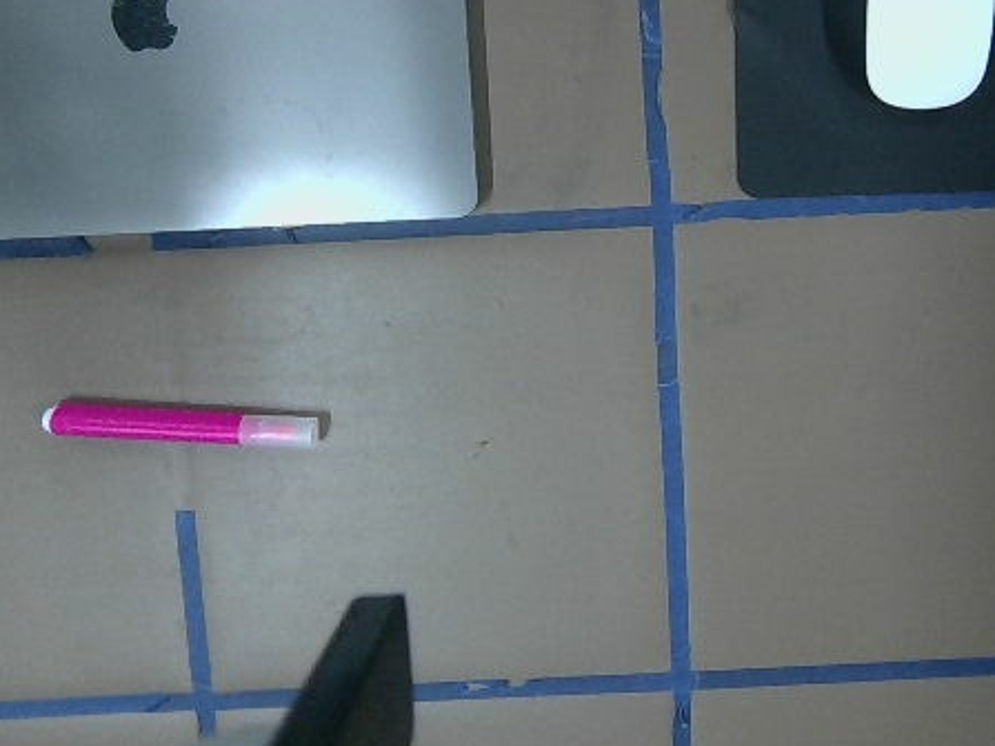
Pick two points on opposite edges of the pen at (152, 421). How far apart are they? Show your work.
Real size ≈ 13.7 cm
Edges: (43, 415), (322, 432)
Size in pixels = √((322 - 43)² + (432 - 415)²) = 280 px
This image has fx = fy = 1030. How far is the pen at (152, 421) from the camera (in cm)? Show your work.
Distance from the camera = focal length × real size / size in pixels = 1030 × 13.7 / 280 = 50.4 cm
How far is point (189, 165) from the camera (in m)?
0.498
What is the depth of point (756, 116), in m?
0.501
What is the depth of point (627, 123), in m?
0.502
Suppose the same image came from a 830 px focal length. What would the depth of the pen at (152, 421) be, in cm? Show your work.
Distance from the camera = focal length × real size / size in pixels = 830 × 13.7 / 280 = 40.6 cm
